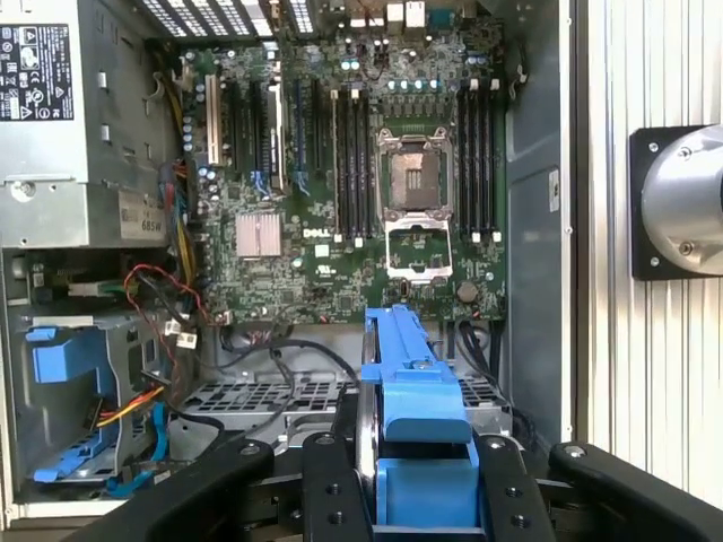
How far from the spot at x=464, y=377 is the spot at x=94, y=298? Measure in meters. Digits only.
0.360

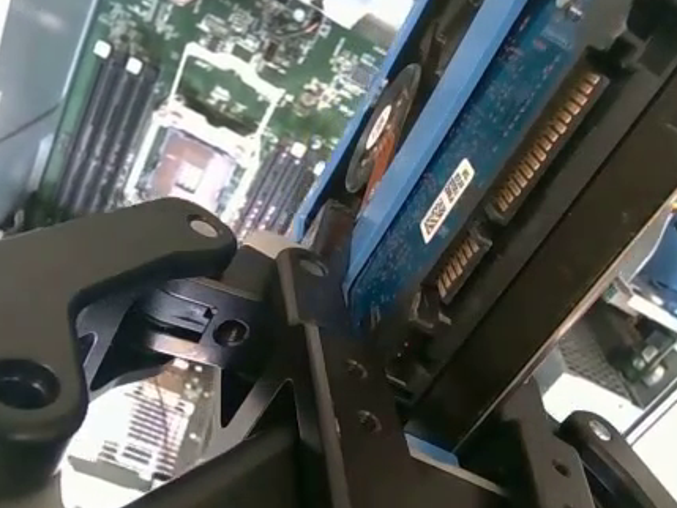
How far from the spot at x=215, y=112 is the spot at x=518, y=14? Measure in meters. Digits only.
0.354

